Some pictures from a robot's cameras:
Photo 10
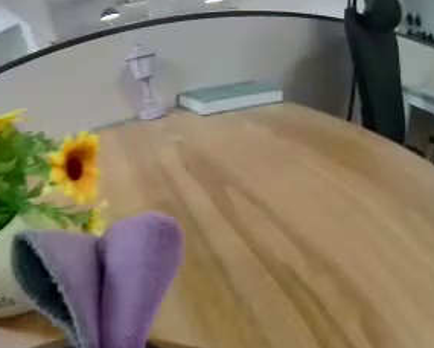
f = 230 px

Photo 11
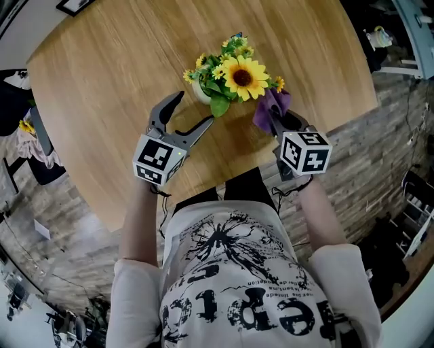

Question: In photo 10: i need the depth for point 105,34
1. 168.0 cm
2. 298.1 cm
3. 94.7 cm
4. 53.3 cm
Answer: 4.

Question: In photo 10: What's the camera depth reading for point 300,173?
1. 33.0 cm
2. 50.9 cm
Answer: 1.

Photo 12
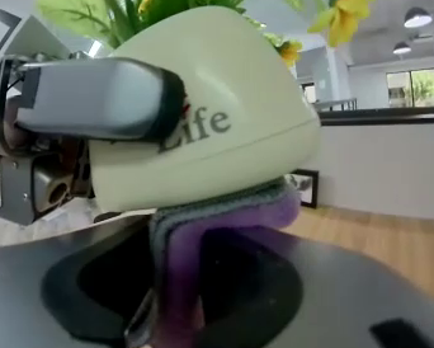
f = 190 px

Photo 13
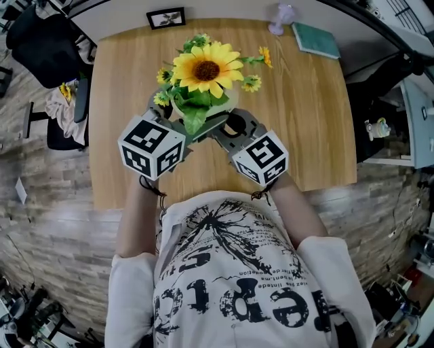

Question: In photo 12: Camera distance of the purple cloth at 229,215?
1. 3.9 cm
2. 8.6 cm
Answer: 2.

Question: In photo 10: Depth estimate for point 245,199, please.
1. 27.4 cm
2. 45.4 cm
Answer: 1.

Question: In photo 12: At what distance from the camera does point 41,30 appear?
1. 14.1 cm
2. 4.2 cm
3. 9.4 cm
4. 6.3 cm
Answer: 4.

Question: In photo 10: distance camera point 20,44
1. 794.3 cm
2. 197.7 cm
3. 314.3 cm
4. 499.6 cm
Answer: 3.

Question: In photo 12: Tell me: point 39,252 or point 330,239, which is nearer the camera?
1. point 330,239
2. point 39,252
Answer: 2.

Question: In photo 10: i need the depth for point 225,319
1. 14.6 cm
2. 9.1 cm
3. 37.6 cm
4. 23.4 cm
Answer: 1.

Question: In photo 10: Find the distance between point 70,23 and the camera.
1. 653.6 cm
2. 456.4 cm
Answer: 2.

